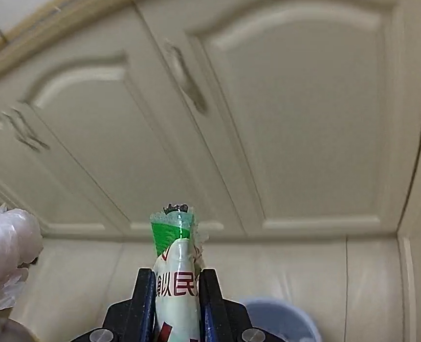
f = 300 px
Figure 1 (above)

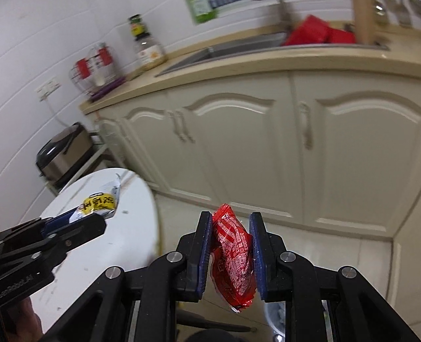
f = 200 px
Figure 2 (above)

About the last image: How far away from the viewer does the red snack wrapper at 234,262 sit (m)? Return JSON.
{"result_m": 0.103}

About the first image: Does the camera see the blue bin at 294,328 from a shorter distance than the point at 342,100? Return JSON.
{"result": false}

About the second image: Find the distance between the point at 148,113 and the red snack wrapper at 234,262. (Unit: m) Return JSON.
{"result_m": 0.798}

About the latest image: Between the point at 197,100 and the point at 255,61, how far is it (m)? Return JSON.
{"result_m": 0.246}

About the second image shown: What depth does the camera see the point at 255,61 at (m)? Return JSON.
{"result_m": 0.427}

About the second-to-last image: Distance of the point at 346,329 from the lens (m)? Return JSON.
{"result_m": 0.683}

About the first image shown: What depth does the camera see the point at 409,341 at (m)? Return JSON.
{"result_m": 0.548}

